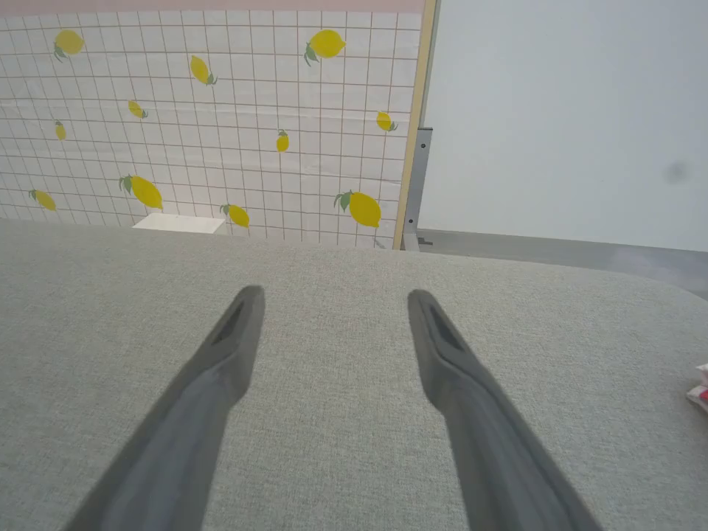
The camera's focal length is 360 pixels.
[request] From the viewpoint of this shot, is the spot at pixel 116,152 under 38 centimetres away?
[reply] no
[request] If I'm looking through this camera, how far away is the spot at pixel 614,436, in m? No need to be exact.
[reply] 0.24 metres
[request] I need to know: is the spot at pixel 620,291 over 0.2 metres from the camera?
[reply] yes
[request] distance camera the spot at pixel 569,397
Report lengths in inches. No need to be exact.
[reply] 10 inches
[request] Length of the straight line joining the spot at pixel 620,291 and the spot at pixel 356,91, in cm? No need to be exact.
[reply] 61 centimetres
